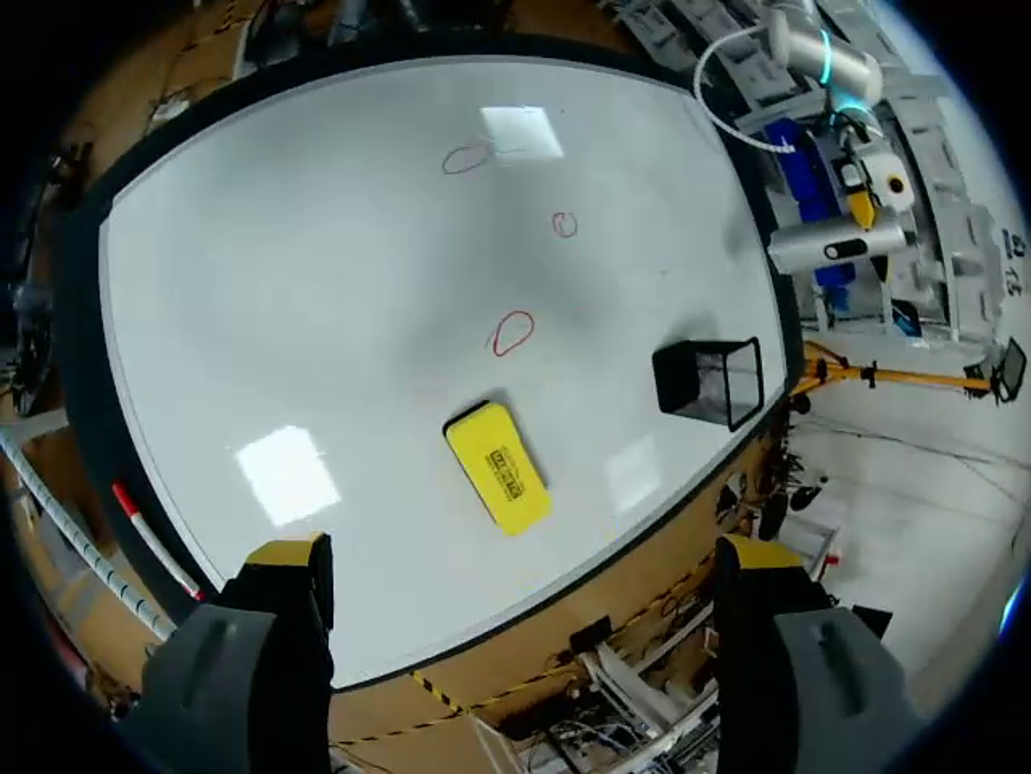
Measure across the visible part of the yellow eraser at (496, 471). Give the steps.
Physical span: about 5.0 cm
Edge pixels: (472, 485), (528, 453)
Span in pixels = sqrt((528 - 472)^2 + (485 - 453)^2) = 64 px
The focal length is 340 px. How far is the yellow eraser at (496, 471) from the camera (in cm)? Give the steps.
Depth = focal length * physical span / span in pixels = 340 * 5.0 / 64 = 26.6 cm
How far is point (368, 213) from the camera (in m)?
0.220
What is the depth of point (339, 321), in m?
0.223
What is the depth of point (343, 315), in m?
0.224
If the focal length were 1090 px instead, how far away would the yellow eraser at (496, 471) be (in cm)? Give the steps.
Depth = focal length * physical span / span in pixels = 1090 * 5.0 / 64 = 85.2 cm
